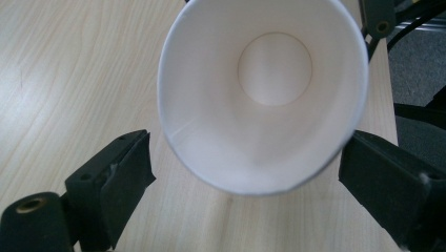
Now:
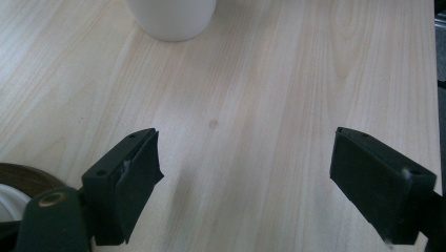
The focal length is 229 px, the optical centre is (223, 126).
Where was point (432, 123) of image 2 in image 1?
hidden
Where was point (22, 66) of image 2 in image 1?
hidden
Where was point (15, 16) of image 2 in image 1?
[79, 131]
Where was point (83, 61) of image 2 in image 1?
hidden
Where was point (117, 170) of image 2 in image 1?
on the gripper
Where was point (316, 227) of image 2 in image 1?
out of view
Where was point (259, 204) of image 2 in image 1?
out of view
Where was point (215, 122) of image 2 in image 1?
[231, 199]
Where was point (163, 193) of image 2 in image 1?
out of view
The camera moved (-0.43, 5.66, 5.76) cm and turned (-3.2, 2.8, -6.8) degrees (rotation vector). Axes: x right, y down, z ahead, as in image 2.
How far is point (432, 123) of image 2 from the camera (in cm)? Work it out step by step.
Match in image 1: hidden, so can't triangulate
Estimated depth ≈ 15.6 cm
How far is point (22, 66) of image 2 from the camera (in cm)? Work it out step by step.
Match in image 1: hidden, so can't triangulate
Estimated depth ≈ 15.6 cm
